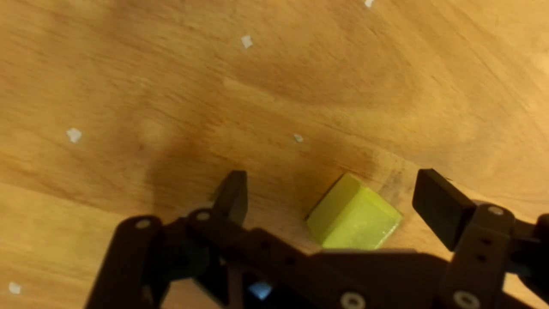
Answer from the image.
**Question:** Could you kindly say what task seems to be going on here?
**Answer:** Picking up a yellow-green block

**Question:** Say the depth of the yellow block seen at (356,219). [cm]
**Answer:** Maybe 15.4 centimetres.

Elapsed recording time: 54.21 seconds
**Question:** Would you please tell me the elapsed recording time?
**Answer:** 54.21 seconds

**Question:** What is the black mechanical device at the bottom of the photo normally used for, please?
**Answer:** Gripping objects

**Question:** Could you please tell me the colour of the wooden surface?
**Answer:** Light brown

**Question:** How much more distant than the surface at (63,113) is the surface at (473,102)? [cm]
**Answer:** The surface at (473,102) is farther by 4.5 centimetres.

